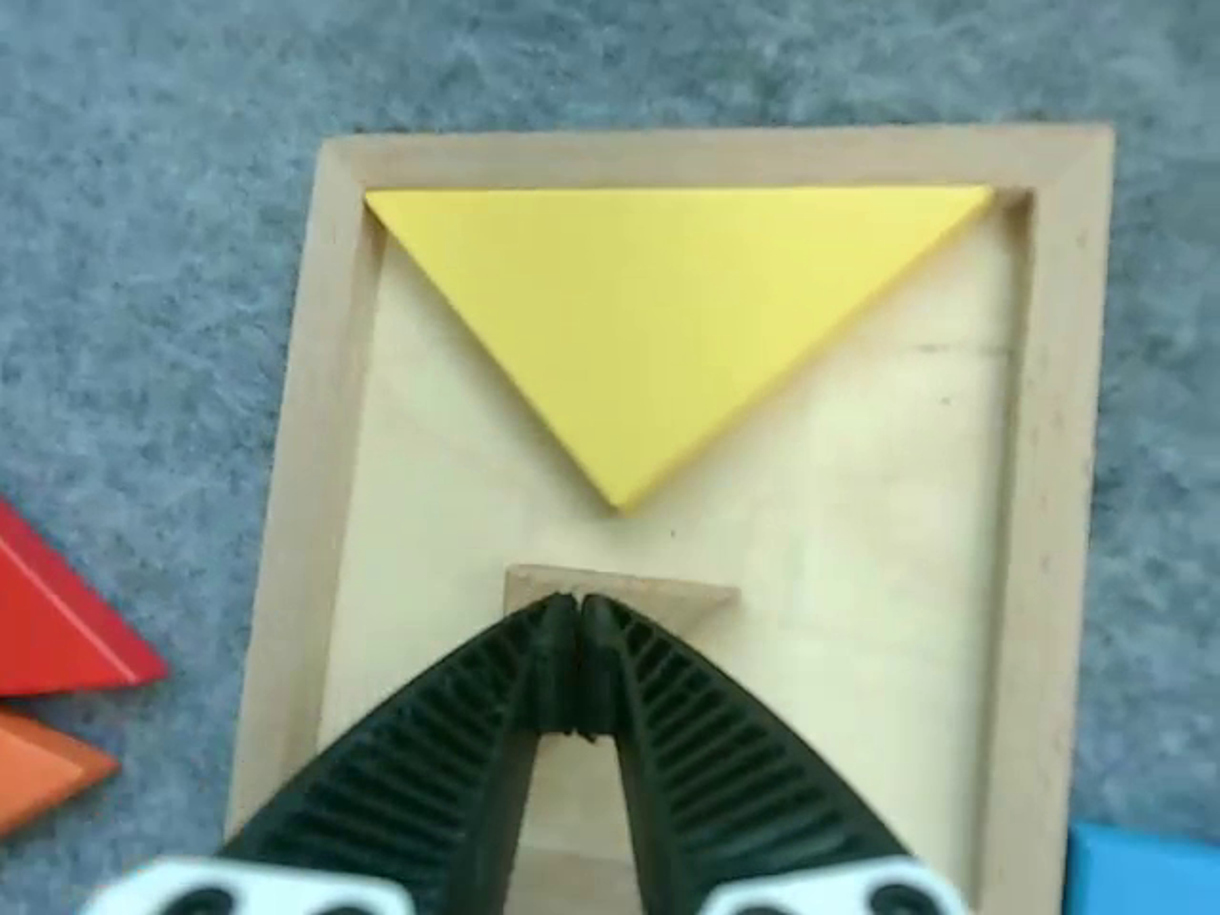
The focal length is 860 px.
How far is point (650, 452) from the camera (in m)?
0.12
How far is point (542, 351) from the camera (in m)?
0.13
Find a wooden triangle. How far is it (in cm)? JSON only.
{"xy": [65, 643], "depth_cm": 14.5}
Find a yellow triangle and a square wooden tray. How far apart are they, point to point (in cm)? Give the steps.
Yellow triangle: at (641, 313), depth ≈ 12.6 cm
Square wooden tray: at (891, 513), depth ≈ 12.2 cm
Gap across the image ≈ 4.6 cm
Depth gap = 12.6 - 12.2 = 0.4 cm
Straight-line distance = sqrt(gap across the image^2 + depth gap^2) = sqrt(4.6^2 + 0.4^2) = 4.6 cm
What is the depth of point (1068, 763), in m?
0.11
